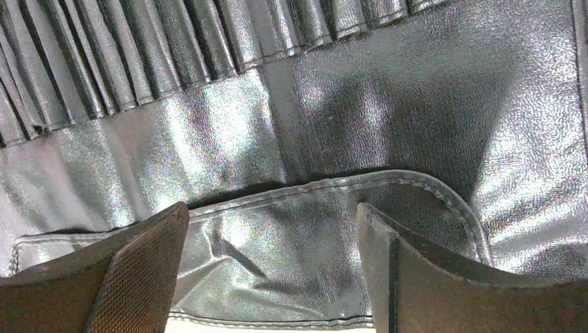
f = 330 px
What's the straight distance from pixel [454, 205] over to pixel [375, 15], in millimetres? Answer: 82 millimetres
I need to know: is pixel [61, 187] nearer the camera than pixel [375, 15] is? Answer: No
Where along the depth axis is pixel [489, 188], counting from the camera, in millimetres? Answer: 132 millimetres
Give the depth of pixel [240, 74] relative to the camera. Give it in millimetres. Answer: 150 millimetres
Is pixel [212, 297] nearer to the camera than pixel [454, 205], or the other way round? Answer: Pixel [454, 205]
